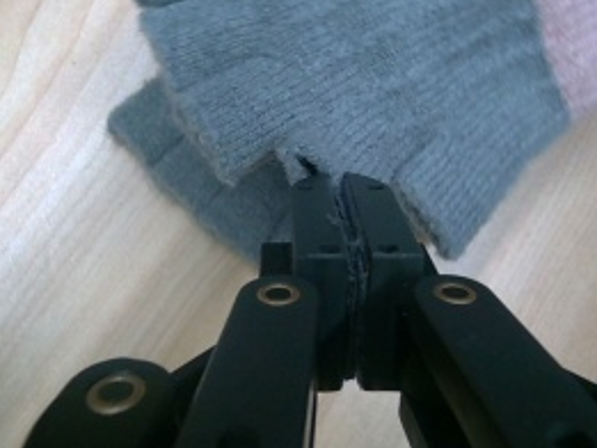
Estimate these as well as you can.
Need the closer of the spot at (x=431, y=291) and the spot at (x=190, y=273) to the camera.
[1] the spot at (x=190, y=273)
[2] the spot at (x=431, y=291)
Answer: 2
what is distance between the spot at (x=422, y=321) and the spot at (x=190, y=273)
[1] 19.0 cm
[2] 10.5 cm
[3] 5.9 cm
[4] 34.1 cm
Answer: 2
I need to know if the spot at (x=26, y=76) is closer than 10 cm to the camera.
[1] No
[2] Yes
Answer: 1
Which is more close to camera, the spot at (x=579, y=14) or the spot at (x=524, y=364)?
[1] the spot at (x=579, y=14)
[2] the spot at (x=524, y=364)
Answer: 2
